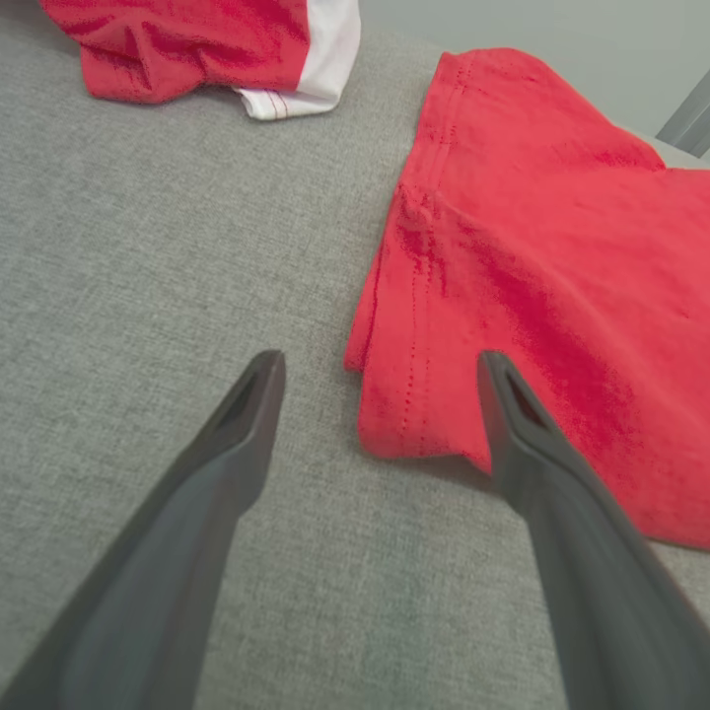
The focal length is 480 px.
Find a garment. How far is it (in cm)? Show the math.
Pixel: (270, 47)
Edges: (81, 60), (354, 60)
Apparent size = 354 - 81 = 273 px
Actual size ~ 11.2 cm
Depth = focal length * actual size / apparent size = 480 * 11.2 / 273 = 19.7 cm
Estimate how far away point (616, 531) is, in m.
0.066
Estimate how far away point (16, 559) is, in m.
0.102
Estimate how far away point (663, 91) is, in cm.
59.9
